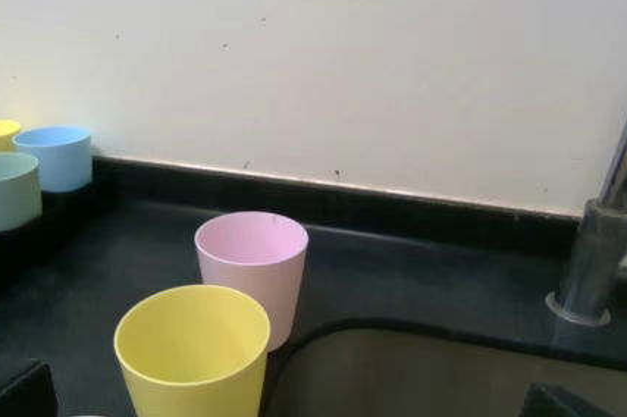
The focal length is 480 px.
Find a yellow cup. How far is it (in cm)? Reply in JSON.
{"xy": [193, 334], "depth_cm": 27.2}
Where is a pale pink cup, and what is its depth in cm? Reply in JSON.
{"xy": [251, 244], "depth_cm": 35.4}
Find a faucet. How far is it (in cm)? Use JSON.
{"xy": [610, 257], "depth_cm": 35.1}
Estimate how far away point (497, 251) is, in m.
0.471
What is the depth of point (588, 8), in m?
0.392
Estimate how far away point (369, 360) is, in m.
0.346
